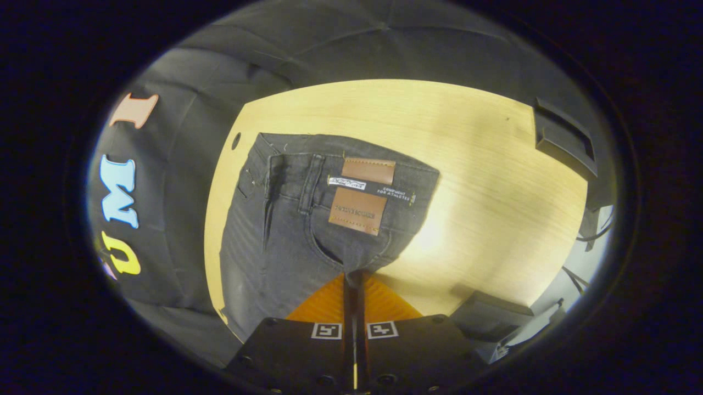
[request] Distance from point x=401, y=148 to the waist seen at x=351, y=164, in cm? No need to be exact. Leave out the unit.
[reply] 5
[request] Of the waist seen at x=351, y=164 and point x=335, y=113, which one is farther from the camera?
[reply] point x=335, y=113
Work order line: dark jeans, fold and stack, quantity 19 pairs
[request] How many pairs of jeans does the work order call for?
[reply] 19 pairs
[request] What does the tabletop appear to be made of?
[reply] Light-coloured wood
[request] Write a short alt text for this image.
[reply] Dark jeans on a pale tabletop in front of a robot gripper.
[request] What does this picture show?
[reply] A fisheye view from above a gripper shows a pair of dark jeans lying on a light wooden table, with colourful letters on black fabric to the left.
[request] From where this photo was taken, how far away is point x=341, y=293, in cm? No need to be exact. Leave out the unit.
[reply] 11
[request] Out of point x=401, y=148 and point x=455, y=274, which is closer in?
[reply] point x=455, y=274
